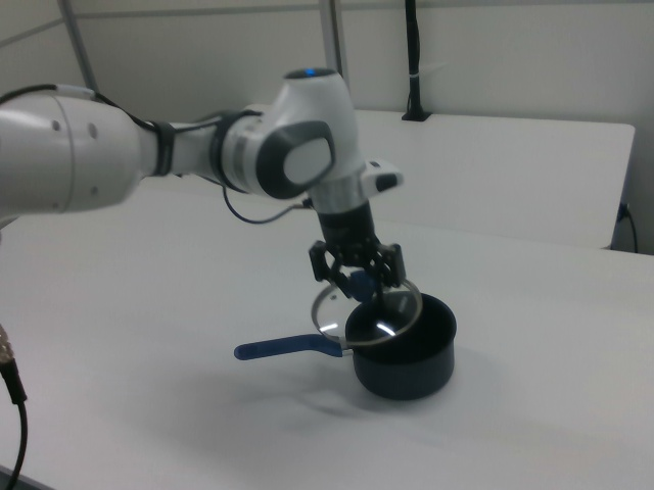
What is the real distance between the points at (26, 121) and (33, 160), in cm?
3.4
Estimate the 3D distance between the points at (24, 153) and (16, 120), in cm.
2.9
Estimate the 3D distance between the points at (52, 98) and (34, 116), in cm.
4.1
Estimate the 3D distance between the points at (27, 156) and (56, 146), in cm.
2.6
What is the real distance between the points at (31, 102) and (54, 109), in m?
0.020
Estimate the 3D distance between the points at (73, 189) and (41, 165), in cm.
3.6
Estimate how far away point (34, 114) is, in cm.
53.4
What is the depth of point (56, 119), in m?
0.543
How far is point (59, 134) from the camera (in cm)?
53.9
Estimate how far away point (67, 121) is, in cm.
54.8
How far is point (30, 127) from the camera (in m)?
0.526
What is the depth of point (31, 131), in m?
0.525
